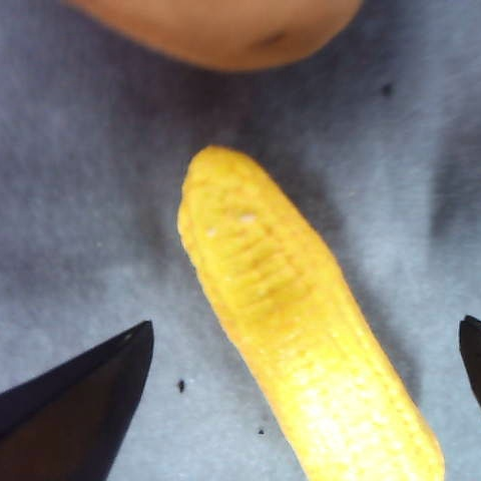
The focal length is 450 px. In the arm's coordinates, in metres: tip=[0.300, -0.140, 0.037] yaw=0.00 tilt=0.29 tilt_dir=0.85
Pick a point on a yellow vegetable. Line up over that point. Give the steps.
Yellow vegetable: pixel (302, 340)
Spot straight below the gripper: (307, 333)
Gap right in the image ≈ -0.004 m
Gap up in the image ≈ 0.001 m
Image right, in the arm's axes = (cos(yaw), sin(yaw)) = (cos(0.00), sin(0.00)) = (1.000, 0.000)
Image up, in the arm's axes = (-sin(yaw), cos(yaw)) = (0.000, 1.000)
Move = gap right · image right + gap up · image up = -0.004 · (1.000, 0.000) + 0.001 · (0.000, 1.000) = (-0.004, 0.001) m
Goal = tip + move = (0.300, -0.140) + (-0.004, 0.001) = (0.296, -0.139) m
Length of the move = √((-0.004)² + 0.001²) = 0.004 m
Lined up before moving (within 0.02 m)? 0.004 < 0.02, so yes
